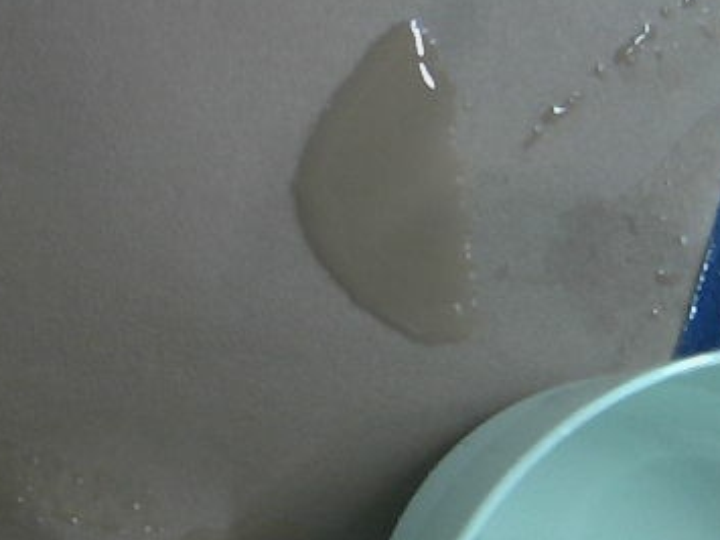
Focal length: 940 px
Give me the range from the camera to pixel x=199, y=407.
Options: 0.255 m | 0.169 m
0.169 m
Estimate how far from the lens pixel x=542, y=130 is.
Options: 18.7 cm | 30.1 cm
18.7 cm
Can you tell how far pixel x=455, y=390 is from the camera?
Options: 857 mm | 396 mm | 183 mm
183 mm
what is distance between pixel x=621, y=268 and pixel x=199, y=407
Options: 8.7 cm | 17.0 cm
8.7 cm
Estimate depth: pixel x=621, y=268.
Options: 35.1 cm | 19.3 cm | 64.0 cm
19.3 cm
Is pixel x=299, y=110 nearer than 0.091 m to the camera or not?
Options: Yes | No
No
